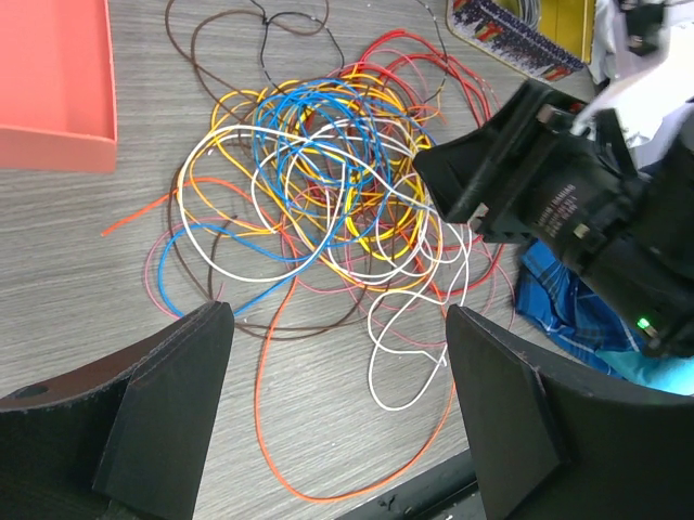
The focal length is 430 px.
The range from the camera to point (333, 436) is 0.342 metres.
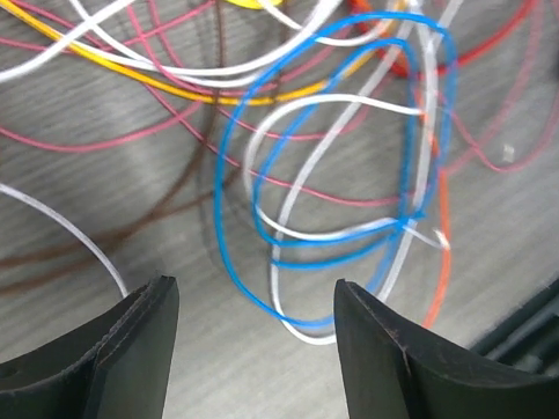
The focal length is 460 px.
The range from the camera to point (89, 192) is 0.133 metres.
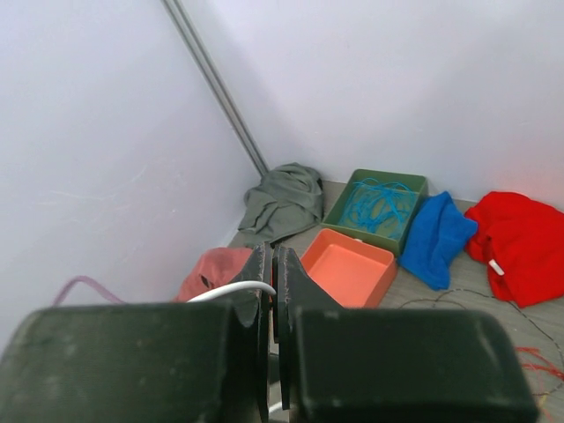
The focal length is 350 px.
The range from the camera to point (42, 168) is 0.643 metres.
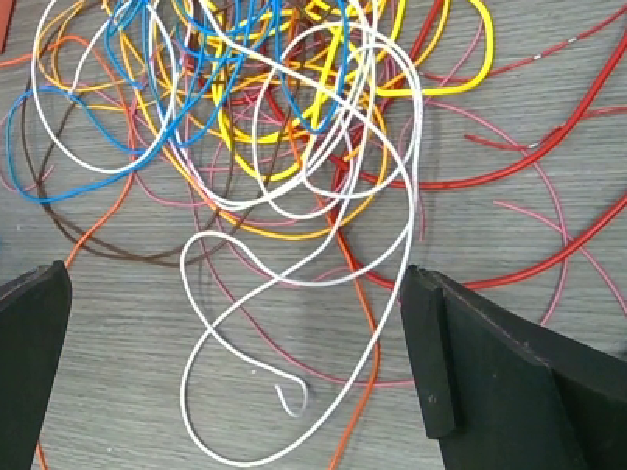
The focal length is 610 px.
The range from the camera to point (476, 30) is 0.278 metres.
